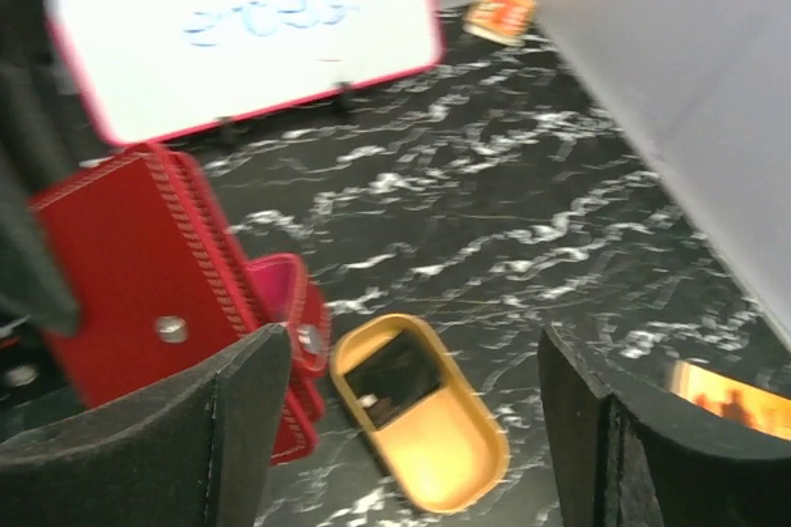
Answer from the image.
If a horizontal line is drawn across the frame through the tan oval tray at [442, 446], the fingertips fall above it.
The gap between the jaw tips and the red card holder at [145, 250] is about 8.4 centimetres.
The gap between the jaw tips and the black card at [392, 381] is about 40.9 centimetres.
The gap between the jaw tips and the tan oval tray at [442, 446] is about 42.6 centimetres.
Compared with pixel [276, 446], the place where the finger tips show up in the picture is higher.
